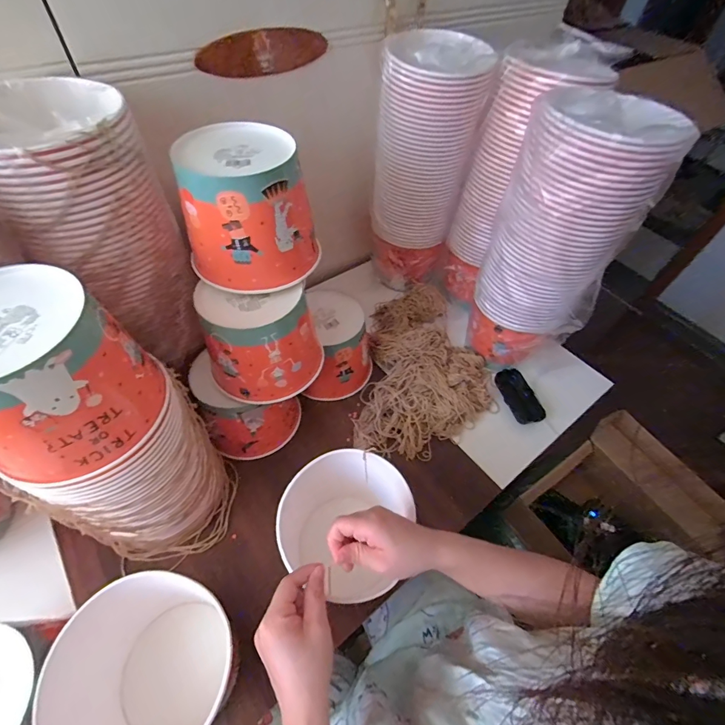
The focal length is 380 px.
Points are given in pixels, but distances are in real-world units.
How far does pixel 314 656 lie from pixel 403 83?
68.3 cm

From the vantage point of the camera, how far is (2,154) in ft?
1.036

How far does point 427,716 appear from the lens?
0.334m

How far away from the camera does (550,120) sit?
17.42 inches

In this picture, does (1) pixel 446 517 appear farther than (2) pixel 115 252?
Yes

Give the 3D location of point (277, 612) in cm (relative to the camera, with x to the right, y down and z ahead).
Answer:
(-7.4, 21.8, 33.2)

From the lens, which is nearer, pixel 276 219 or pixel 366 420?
pixel 276 219

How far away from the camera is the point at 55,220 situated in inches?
14.41

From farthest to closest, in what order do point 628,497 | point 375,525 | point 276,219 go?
1. point 628,497
2. point 276,219
3. point 375,525

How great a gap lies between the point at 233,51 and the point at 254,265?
302 mm

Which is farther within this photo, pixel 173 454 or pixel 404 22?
pixel 404 22

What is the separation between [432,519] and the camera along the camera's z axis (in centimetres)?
61.6

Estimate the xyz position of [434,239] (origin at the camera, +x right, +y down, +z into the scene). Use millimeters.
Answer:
(140, -238, 737)

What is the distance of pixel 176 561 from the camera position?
53.0 cm

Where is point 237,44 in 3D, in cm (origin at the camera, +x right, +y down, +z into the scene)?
(-16.2, -41.2, 49.5)

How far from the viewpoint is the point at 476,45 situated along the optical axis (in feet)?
1.974

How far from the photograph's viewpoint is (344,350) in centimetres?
62.5

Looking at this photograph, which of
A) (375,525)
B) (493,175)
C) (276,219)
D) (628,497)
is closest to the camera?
(375,525)

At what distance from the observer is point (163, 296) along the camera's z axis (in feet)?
1.601

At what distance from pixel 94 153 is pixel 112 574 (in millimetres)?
512

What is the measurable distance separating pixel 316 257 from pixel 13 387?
13.06 inches

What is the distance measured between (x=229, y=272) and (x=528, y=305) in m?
0.450

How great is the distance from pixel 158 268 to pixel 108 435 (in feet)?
0.708
